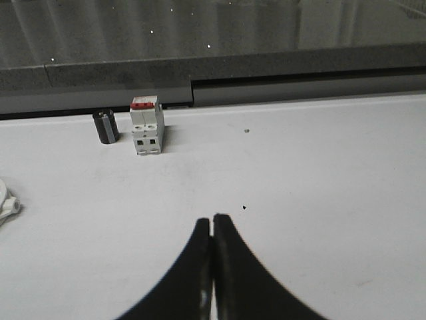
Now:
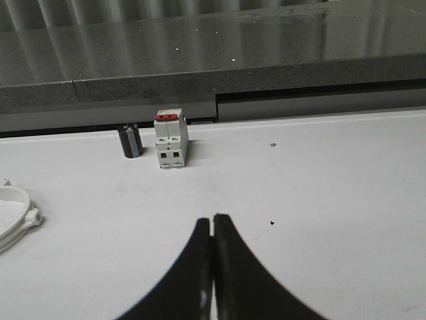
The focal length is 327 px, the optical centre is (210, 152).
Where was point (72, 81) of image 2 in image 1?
[44, 66]
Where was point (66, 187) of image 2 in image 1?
[43, 174]
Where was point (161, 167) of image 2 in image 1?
[138, 153]
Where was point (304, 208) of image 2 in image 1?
[274, 193]
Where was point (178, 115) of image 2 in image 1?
[154, 103]
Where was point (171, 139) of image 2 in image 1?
[147, 126]
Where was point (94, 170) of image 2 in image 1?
[71, 156]
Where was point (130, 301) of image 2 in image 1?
[111, 285]
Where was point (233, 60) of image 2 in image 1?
[209, 46]
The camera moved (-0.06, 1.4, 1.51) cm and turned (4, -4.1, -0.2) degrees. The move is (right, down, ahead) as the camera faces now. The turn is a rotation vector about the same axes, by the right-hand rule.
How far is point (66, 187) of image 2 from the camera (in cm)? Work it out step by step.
In image 1: (43, 174)
Lens distortion: small
With the camera's turn undone = (43, 174) rotated by (-4, 4.1, 0.2) degrees = (70, 195)
Disparity in y = 195 - 187 = 8 px, too small to triangulate
Depth ≈ 44.8 cm
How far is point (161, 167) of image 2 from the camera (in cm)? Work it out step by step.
In image 1: (138, 153)
Lens distortion: small
With the camera's turn undone = (138, 153) rotated by (-4, 4.1, 0.2) degrees = (162, 176)
Disparity in y = 176 - 167 = 9 px, too small to triangulate
Depth ≈ 46.2 cm
